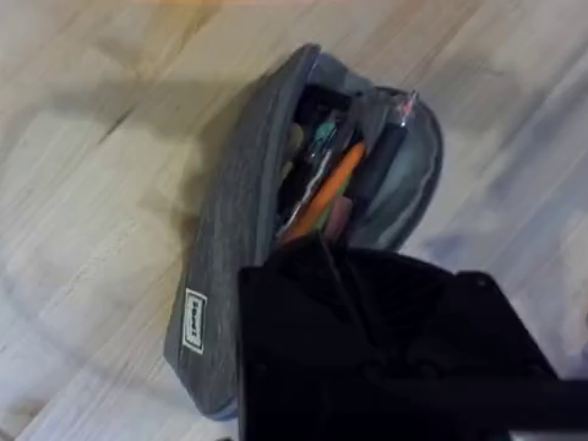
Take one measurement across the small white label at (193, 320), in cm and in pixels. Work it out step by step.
Physical size ≈ 3.6 cm
Edges: (192, 349), (196, 291)
Size in pixels = √((196 − 192)² + (349 − 291)²) = 58 px
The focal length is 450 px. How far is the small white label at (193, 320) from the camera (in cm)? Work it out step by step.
Distance = focal length × physical size ÷ size in pixels = 450 × 3.6 ÷ 58 = 27.9 cm
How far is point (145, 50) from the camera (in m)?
0.298
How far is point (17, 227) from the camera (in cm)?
29.5
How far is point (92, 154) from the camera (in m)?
0.298
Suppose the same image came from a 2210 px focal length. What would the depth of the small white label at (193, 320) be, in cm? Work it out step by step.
Distance = focal length × physical size ÷ size in pixels = 2210 × 3.6 ÷ 58 = 137.2 cm
